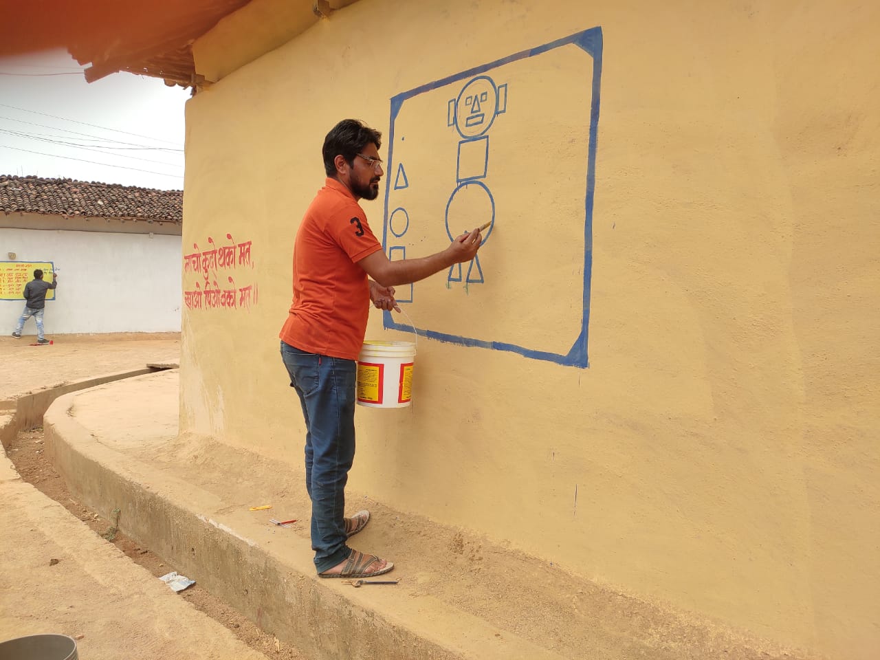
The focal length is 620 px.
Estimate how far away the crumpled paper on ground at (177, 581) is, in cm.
348.0
